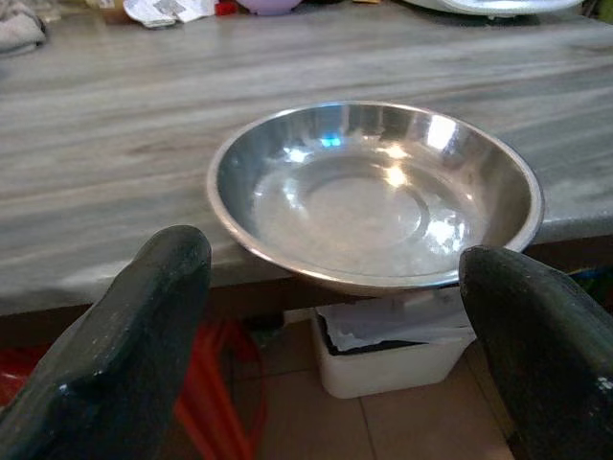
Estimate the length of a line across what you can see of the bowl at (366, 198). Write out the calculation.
Real size ≈ 15.4 cm
Edge pixels: (209, 198), (541, 198)
Size in the image = 541 - 209 = 332 px
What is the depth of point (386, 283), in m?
0.143
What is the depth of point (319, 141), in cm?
25.4
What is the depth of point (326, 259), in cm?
18.9
